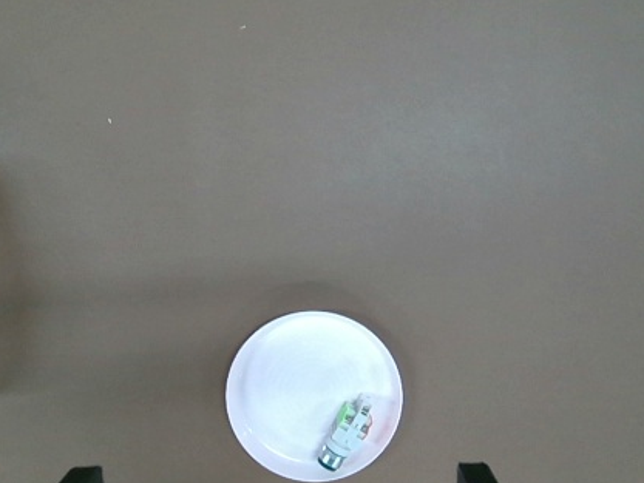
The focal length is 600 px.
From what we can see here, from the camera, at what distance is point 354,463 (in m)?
0.623

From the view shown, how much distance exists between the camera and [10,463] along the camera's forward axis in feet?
2.125

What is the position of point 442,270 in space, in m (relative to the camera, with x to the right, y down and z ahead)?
(0.125, 0.031, 0.623)

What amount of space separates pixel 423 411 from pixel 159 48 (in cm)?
46.7

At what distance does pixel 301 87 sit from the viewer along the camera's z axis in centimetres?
61.0

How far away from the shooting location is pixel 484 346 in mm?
629

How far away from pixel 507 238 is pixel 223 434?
0.367 metres

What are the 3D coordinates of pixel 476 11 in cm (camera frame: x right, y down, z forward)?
(15.4, -23.0, 60.1)

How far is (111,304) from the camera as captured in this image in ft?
2.073

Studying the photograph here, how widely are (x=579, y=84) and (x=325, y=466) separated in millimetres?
470

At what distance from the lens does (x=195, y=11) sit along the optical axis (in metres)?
0.606

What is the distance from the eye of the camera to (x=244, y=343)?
2.024 ft

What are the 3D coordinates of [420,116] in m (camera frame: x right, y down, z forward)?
(0.100, -0.127, 0.611)

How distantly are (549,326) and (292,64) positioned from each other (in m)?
0.380

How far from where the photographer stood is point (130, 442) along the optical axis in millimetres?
643

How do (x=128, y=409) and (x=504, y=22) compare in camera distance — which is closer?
(x=504, y=22)

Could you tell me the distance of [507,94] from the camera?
60.8 centimetres

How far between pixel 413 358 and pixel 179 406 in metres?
0.256

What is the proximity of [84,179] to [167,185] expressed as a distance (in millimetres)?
88
